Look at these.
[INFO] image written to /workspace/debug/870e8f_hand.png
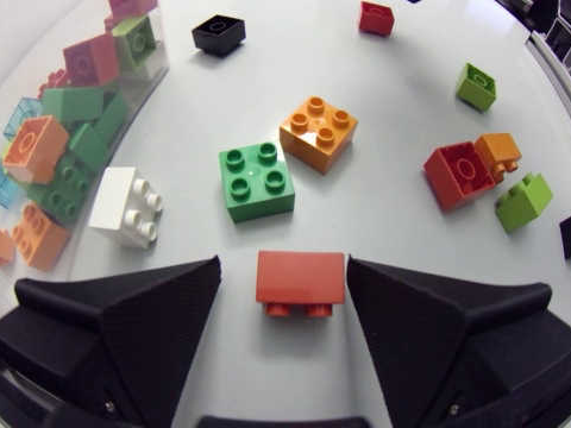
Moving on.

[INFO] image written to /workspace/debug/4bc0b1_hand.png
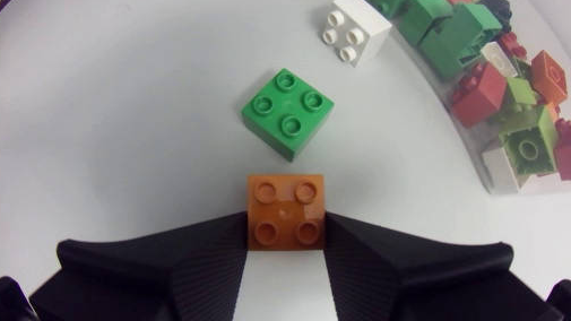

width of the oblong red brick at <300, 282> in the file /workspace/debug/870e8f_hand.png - 0.020 meters
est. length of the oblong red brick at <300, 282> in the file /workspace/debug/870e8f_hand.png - 0.031 meters
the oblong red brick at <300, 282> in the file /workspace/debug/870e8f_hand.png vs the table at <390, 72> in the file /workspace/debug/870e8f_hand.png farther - the table
